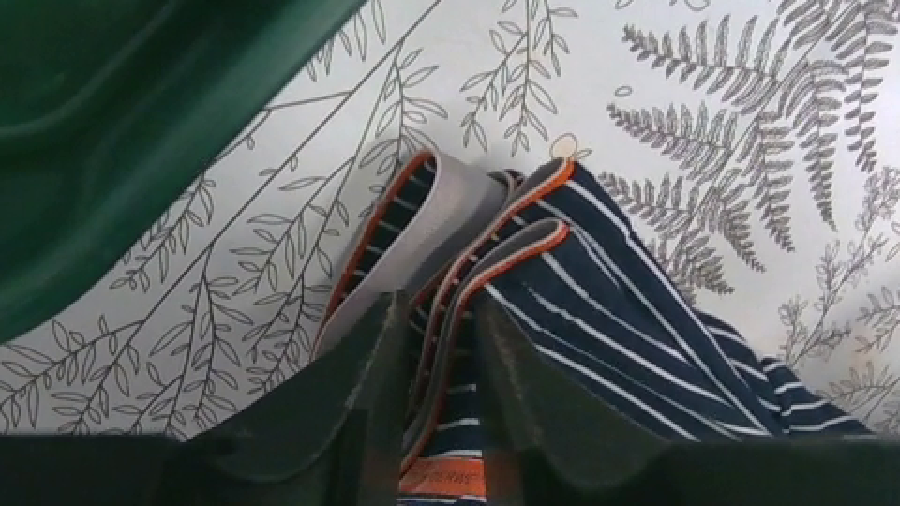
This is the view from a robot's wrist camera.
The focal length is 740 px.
Input: Are the gripper fingertips closer than 6 cm to the small orange tag at <450, 478>? Answer yes or no.
Output: Yes
